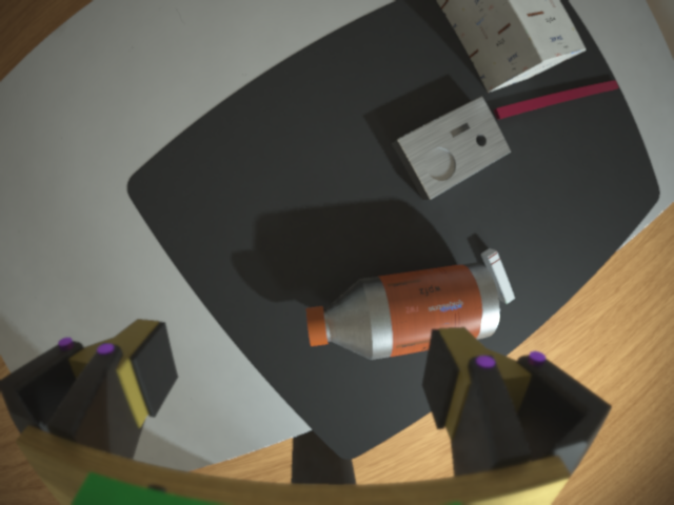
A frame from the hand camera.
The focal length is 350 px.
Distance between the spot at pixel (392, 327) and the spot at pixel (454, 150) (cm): 15.1
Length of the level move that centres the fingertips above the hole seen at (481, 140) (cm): 18.1
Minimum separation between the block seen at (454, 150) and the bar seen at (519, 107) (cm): 1.5
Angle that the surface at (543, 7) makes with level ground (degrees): 0
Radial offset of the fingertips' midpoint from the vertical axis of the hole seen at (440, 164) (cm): 13.6
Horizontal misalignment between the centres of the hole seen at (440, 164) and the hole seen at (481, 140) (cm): 4.5
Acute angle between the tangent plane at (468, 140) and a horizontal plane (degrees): 0
